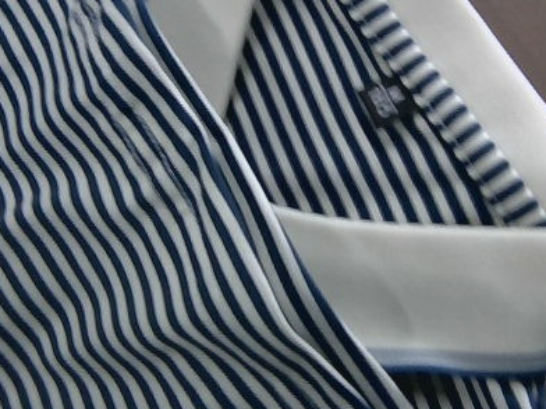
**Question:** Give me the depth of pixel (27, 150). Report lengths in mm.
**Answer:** I'd say 207 mm.

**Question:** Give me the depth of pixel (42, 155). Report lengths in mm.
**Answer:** I'd say 206 mm.

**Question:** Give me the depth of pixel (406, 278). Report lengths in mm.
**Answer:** I'd say 181 mm.

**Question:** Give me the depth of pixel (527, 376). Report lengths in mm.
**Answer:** I'd say 174 mm.

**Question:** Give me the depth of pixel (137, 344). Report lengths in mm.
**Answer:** I'd say 192 mm.

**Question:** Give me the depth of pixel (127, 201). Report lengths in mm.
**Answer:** I'd say 198 mm.

